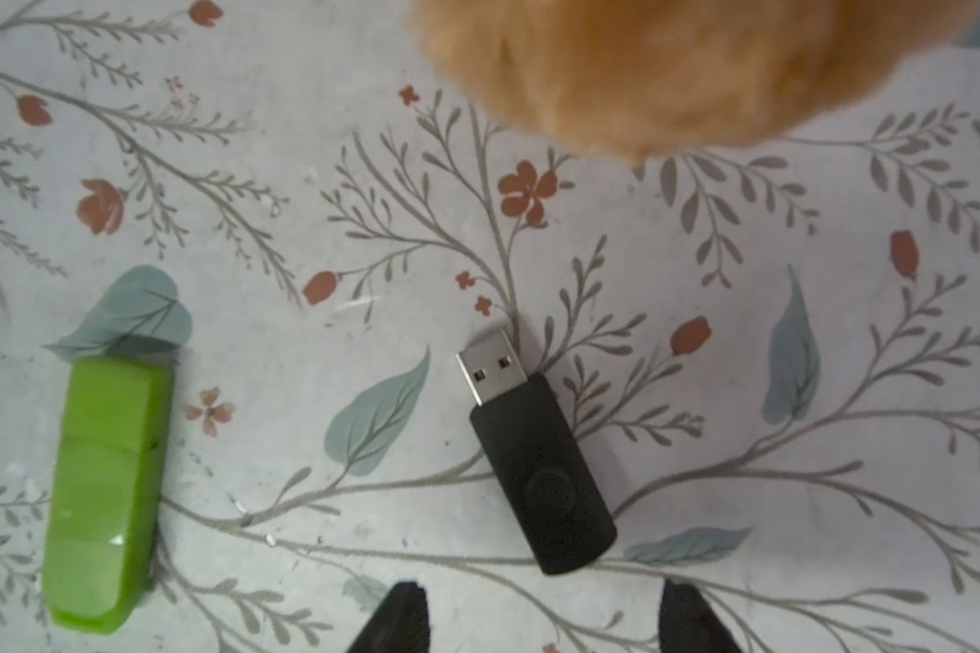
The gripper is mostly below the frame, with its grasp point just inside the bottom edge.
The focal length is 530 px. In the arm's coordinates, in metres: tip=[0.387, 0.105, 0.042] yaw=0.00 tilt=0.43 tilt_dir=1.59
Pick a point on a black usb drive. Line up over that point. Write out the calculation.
Black usb drive: at (543, 472)
Where the gripper would land: (547, 560)
Error right in the picture ~ 0.000 m
Error up in the picture ~ 0.019 m
Picture right, in the arm's axes = (cos(yaw), sin(yaw)) = (cos(0.00), sin(0.00)) = (1.000, 0.000)
Picture up, in the arm's axes = (-sin(yaw), cos(yaw)) = (0.000, 1.000)
Move = error right * picture right + error up * picture up = 0.000 * (1.000, 0.000) + 0.019 * (0.000, 1.000) = (0.000, 0.019) m
Target = tip + move = (0.387, 0.105) + (0.000, 0.019) = (0.387, 0.124) m
Length of the move = sqrt(0.000**2 + 0.019**2) = 0.019 m
Lined up to begin with (within 0.02 m)? 0.019 < 0.02, so yes
